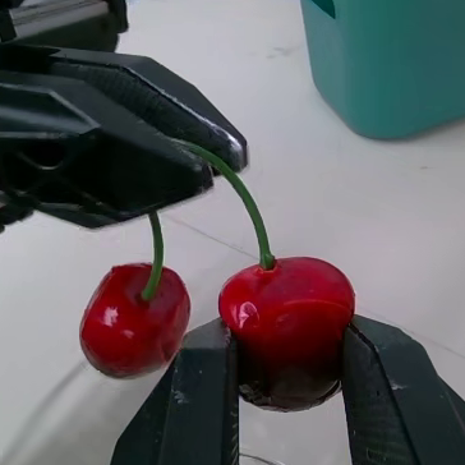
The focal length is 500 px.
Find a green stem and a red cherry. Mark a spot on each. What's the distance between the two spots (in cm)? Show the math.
Green stem: pixel (266, 259), depth ≈ 9.4 cm
Red cherry: pixel (289, 313), depth ≈ 8.5 cm
Difference across the image ≈ 1.0 cm
Depth difference = 9.4 − 8.5 = 0.9 cm
Straight-line distance = √(difference across the image² + depth difference²) = √(1.0² + 0.9²) = 1.3 cm
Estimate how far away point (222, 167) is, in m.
0.09
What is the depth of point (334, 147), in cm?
44.5
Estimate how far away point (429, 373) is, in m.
0.07
